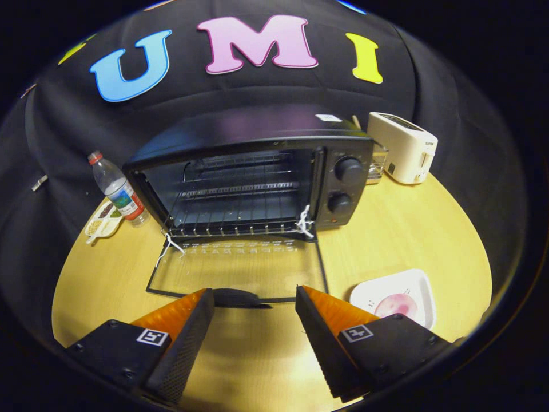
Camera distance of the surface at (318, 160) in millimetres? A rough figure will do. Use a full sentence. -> Seen from the camera, the surface at (318, 160) lies at a depth of 196mm.
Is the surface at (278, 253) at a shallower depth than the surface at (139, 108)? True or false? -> True.
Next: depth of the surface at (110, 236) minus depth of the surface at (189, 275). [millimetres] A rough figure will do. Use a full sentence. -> Measured from the camera, the surface at (110, 236) sits behind the surface at (189, 275) by 49mm.
